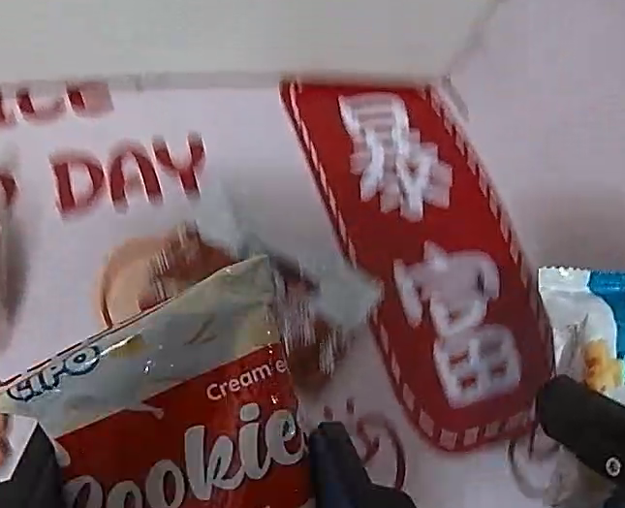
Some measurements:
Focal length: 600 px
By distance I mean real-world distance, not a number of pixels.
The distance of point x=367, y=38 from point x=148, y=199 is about 5.2 in.
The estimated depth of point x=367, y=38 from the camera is 11.0 in.
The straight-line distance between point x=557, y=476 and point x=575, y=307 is 2.0 in.
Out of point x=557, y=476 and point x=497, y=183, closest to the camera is point x=557, y=476.
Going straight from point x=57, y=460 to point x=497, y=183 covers 10.5 in.
